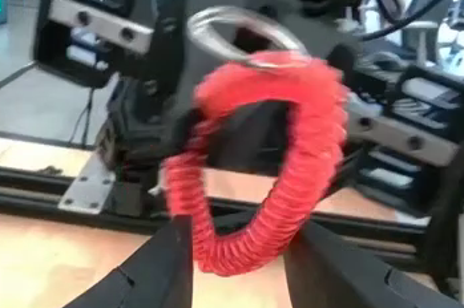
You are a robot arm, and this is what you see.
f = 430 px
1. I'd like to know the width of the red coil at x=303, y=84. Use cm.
3.4 cm
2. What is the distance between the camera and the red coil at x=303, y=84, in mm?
91 mm
